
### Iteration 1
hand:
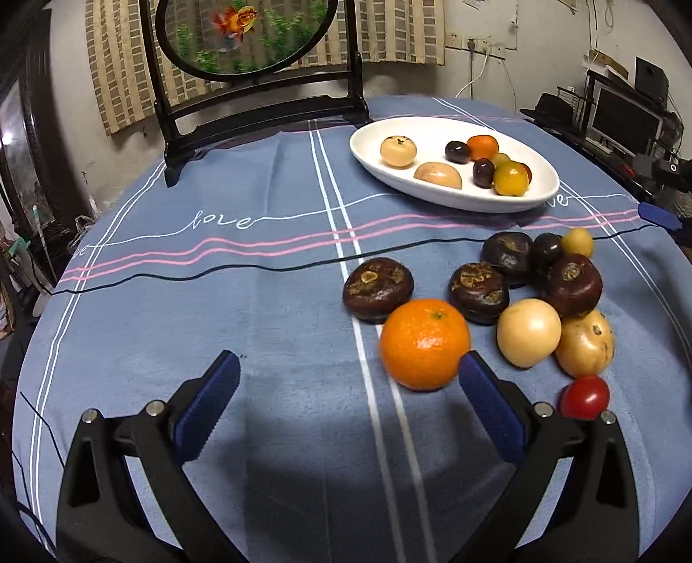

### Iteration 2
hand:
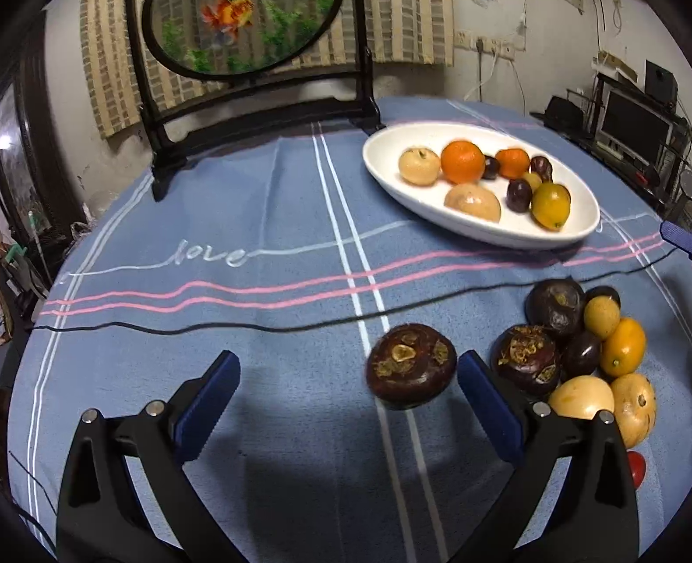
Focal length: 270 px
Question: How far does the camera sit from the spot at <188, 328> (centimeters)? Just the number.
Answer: 15.1

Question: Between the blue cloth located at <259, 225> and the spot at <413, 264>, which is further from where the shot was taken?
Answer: blue cloth located at <259, 225>

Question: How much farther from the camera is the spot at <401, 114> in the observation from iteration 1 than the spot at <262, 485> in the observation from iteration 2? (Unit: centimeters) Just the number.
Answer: 34.5

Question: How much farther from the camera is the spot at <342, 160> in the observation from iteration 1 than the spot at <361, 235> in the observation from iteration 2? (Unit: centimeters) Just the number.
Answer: 11.1

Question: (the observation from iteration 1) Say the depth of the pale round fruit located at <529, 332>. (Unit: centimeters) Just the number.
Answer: 11.5

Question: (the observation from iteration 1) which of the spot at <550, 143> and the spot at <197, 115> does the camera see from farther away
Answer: spot at <197, 115>

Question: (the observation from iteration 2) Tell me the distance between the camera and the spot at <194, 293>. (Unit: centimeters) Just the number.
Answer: 17.1

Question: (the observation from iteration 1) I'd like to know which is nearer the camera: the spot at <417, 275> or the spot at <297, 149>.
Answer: spot at <417, 275>

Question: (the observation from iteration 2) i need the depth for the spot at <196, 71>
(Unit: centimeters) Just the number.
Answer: 25.5

